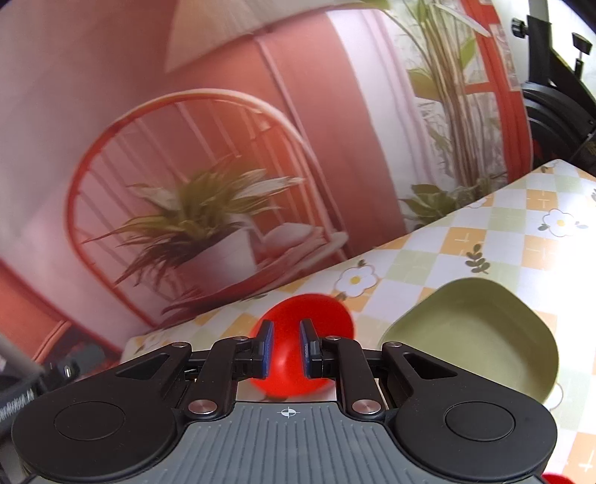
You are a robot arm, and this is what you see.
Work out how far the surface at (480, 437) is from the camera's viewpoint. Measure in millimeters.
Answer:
36 millimeters.
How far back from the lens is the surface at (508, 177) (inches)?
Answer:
Somewhere near 17.5 inches.
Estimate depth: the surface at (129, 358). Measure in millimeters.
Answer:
I'd estimate 455 millimeters.
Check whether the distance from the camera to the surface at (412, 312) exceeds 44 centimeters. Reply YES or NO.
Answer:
NO
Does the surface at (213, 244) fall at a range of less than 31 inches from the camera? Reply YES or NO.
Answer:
YES
